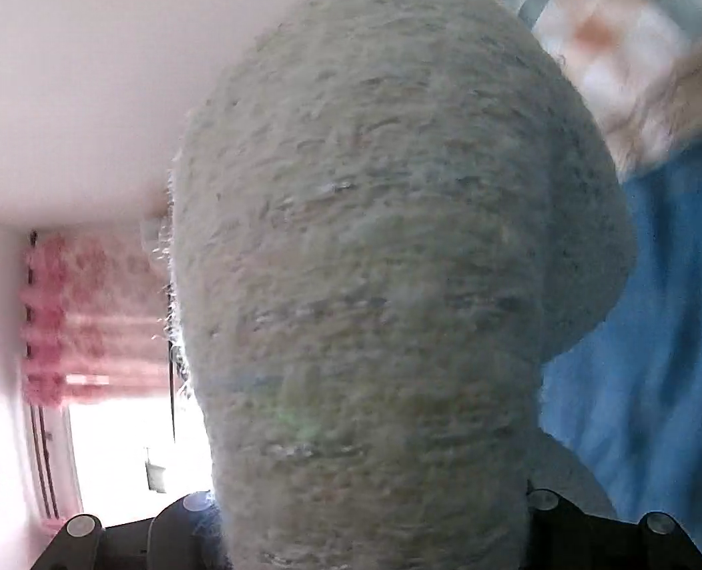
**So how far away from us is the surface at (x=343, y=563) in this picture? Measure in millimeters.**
About 50 millimeters

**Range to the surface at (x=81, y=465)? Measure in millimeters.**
About 2043 millimeters

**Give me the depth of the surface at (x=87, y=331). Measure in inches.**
About 76.7 inches

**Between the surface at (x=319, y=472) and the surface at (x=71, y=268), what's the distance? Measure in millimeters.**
About 2546 millimeters

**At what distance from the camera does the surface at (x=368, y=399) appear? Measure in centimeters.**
About 5.3 centimeters

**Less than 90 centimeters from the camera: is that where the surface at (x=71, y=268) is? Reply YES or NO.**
NO

